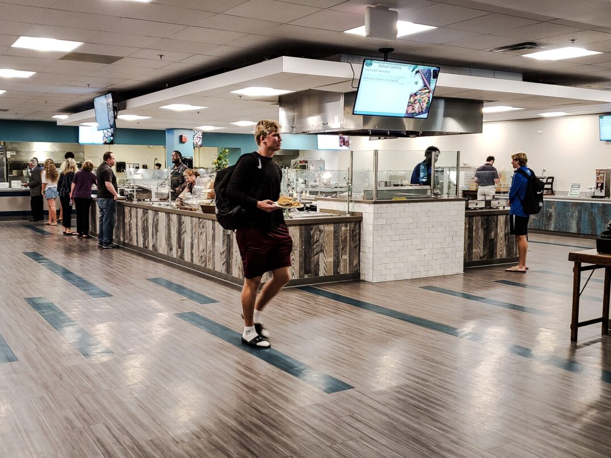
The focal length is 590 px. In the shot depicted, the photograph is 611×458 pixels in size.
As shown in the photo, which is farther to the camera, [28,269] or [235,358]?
[28,269]

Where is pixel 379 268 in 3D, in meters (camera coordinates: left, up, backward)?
(-0.91, -0.49, -7.35)

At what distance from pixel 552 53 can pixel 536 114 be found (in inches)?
221

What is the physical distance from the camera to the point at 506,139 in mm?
15473

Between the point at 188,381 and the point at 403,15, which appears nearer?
the point at 188,381

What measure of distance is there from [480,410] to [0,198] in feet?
49.9

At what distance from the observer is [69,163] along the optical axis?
1229cm

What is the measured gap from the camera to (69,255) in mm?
9258

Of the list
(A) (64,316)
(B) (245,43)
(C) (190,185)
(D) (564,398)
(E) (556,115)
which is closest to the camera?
(D) (564,398)

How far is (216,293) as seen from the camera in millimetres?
6533

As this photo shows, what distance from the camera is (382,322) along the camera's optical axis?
543 cm

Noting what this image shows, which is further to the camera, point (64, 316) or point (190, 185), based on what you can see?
point (190, 185)

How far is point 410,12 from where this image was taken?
6.07m

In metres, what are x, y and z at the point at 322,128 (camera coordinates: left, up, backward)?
(-0.27, 1.61, -9.48)

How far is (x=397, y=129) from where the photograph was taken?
9738 millimetres

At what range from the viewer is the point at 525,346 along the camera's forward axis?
4756 mm

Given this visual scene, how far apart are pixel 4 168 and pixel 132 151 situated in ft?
13.8

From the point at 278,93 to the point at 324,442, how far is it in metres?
7.40

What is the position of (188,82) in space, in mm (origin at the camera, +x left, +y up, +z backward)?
(2013, 2528, -10122)

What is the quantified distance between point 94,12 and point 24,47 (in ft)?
6.83

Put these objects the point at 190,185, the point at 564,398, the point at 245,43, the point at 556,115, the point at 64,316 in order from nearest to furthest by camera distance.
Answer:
the point at 564,398 → the point at 64,316 → the point at 245,43 → the point at 190,185 → the point at 556,115

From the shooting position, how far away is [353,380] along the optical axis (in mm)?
3879

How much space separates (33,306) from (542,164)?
41.4 feet
